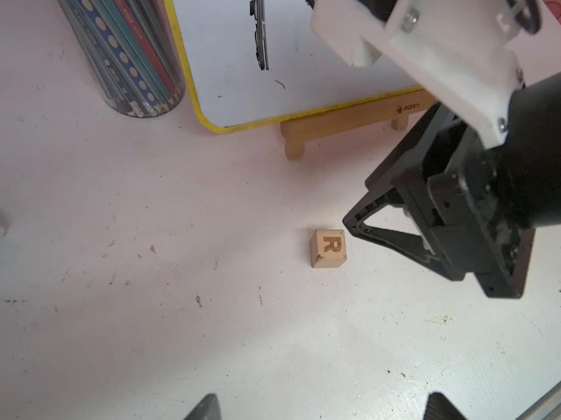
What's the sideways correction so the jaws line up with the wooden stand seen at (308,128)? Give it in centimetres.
Left: 1.3 centimetres
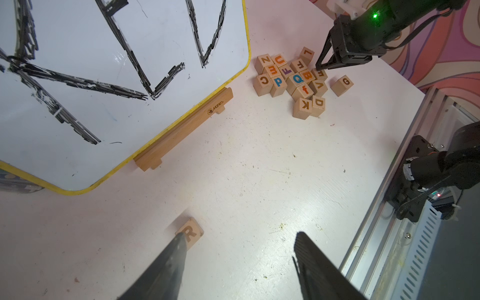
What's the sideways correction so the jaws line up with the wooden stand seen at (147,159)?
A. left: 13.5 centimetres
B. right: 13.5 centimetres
A
